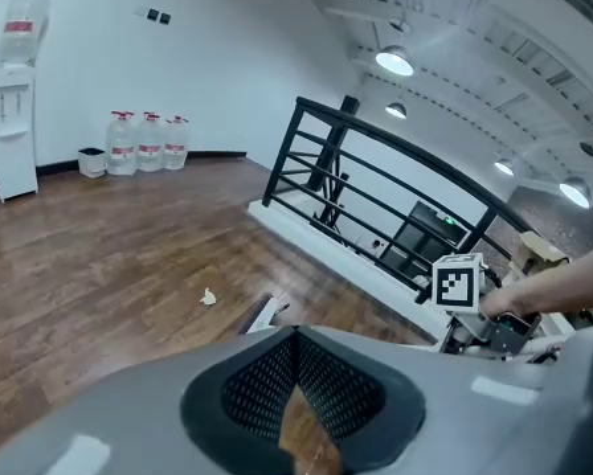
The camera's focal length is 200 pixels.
**How much distance separates the camera from point [242, 107]? [cm]**
237

**Please report the distance between the lens and point [228, 180]. [cm]**
209

**the depth at point [260, 119]? [cm]**
278

**Which has the larger distance to the camera, point [299, 289] or point [365, 279]?**
point [365, 279]

**How far away does point [269, 110] sit from the point where this was shot? [cm]**
281

